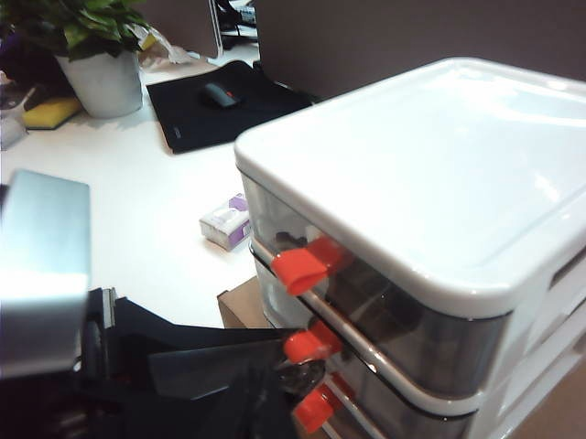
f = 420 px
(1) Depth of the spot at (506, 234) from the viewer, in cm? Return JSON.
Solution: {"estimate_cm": 12.5}
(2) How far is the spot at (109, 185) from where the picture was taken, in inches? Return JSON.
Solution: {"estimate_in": 25.8}
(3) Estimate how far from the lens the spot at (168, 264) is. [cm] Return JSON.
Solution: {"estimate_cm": 49.5}
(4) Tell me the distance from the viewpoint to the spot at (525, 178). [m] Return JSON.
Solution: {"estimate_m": 0.150}
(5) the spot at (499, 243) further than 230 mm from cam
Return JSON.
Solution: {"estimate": false}
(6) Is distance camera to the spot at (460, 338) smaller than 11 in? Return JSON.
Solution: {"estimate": true}
